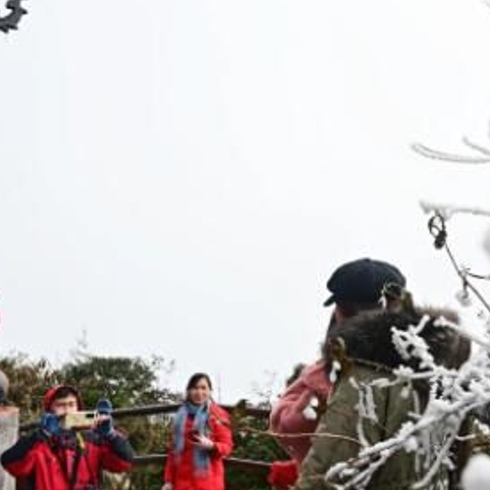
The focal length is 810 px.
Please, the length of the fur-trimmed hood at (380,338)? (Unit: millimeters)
around 479mm
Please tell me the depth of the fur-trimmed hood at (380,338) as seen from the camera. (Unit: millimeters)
around 2760mm
